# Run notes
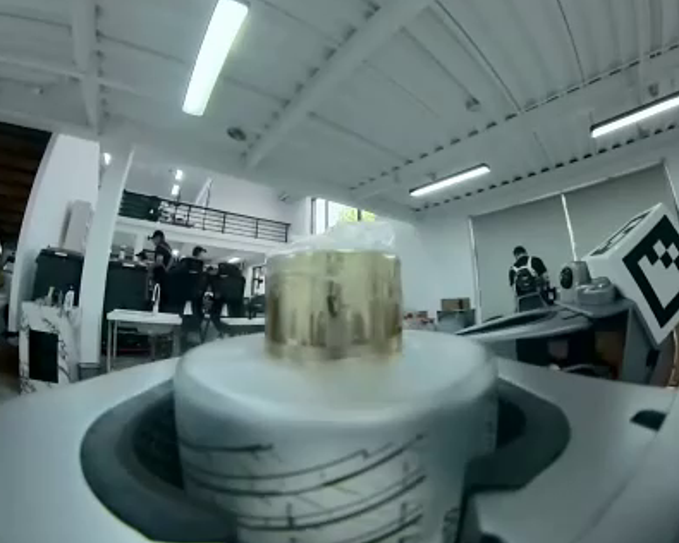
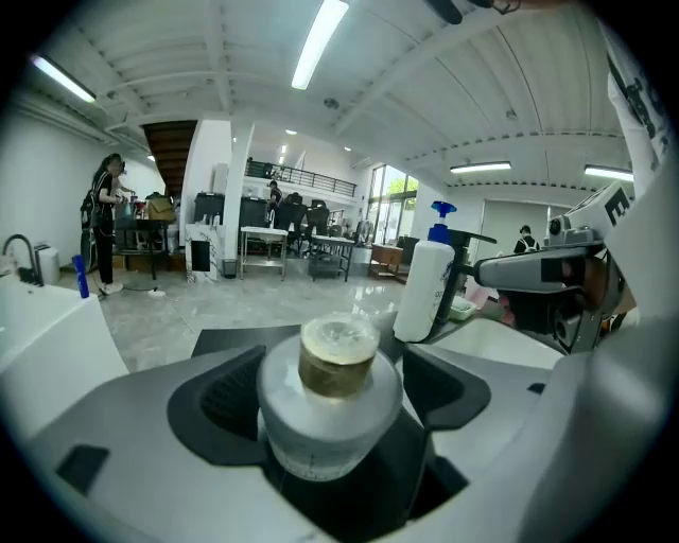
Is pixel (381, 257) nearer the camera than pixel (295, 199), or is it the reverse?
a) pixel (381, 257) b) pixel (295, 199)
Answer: b
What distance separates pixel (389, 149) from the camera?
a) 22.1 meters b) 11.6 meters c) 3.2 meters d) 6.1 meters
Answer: c
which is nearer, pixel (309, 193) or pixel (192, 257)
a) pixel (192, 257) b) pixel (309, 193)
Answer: a
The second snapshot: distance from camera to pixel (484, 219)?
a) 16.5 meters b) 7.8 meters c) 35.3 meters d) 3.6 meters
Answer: d
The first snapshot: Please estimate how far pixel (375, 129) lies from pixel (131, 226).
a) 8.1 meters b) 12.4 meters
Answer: a
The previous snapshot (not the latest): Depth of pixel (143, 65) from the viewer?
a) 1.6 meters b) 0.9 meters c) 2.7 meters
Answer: a
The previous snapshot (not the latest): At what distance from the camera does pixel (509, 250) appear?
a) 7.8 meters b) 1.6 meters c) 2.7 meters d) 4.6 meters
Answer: d
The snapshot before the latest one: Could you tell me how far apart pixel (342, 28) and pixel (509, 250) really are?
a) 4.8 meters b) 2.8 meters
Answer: a
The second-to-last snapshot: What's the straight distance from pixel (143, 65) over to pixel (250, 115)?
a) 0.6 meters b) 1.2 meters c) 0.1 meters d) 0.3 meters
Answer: b
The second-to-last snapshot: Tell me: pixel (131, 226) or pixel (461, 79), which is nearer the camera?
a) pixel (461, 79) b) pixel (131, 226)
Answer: a
